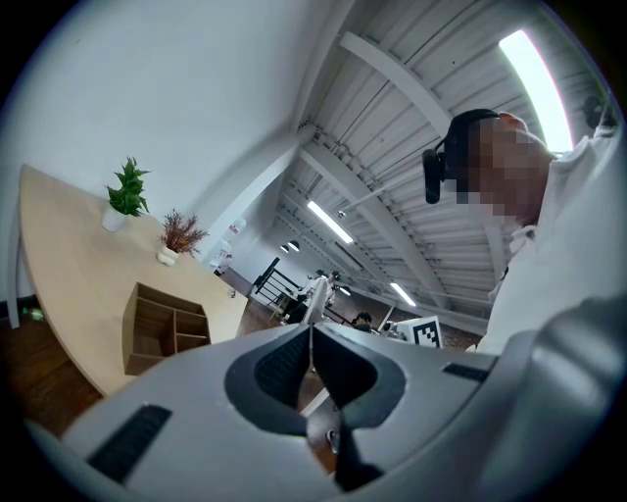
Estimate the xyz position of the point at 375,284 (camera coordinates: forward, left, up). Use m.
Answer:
(4.325, -1.989, -1.080)

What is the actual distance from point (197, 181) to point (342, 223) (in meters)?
3.155

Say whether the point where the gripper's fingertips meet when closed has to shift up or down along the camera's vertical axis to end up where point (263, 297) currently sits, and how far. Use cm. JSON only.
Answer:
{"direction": "down", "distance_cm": 109.5}

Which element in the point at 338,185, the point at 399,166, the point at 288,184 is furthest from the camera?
the point at 288,184

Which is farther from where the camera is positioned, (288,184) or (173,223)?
(288,184)

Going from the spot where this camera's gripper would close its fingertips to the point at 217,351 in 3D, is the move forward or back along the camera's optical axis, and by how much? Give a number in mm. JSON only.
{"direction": "back", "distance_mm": 50}

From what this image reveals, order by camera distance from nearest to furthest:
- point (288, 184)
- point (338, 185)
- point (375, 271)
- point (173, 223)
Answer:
point (173, 223) → point (338, 185) → point (288, 184) → point (375, 271)

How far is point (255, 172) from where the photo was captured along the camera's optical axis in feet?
5.014

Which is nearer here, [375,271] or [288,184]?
[288,184]

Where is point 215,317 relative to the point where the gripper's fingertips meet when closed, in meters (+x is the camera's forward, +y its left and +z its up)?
(0.418, 0.413, -0.229)

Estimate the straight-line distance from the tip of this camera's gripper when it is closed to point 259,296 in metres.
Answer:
3.681

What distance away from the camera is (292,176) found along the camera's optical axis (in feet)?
10.819

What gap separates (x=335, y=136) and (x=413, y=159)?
109.7cm

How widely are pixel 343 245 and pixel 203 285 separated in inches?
143.43

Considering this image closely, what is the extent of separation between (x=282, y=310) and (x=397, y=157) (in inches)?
138.17

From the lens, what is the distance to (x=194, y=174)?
3.093 feet

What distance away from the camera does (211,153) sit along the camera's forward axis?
0.945 meters

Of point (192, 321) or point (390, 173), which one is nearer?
point (192, 321)

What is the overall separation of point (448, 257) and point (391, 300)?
2.651 metres

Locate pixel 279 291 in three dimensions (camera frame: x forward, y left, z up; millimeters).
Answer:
(3677, 815, -1069)

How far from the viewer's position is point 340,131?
167.6cm

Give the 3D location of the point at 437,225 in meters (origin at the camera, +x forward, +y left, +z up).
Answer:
(1.869, -1.938, 0.371)

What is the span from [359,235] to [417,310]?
116.81 inches

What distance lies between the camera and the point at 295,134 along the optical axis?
1698 mm

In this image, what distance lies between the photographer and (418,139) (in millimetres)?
1157

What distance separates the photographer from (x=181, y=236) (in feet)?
1.800

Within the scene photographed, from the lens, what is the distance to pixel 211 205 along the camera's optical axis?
136.2 cm
